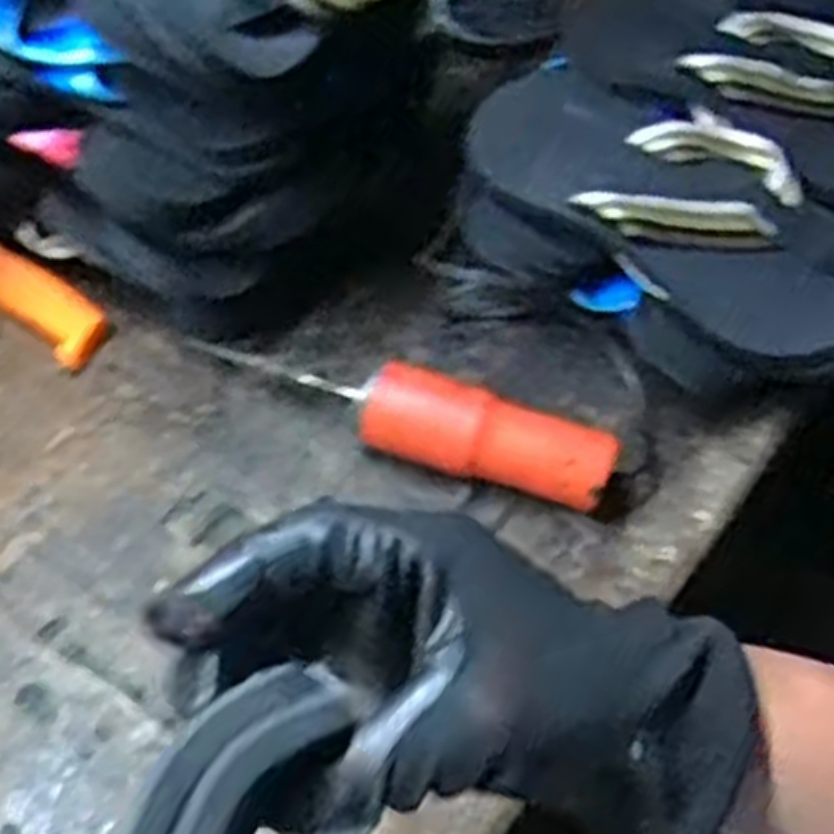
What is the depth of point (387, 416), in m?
0.611
